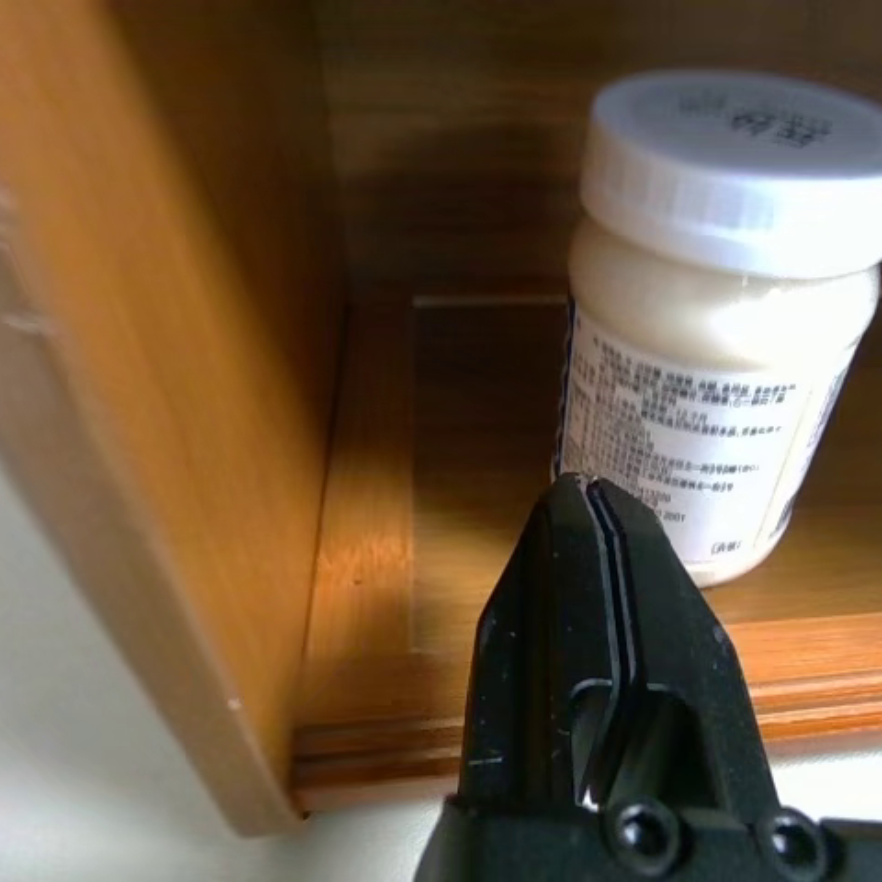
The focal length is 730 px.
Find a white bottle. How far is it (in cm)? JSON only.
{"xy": [748, 197], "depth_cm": 10.4}
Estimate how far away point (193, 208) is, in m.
0.087
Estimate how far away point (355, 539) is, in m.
0.169
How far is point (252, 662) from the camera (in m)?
0.097
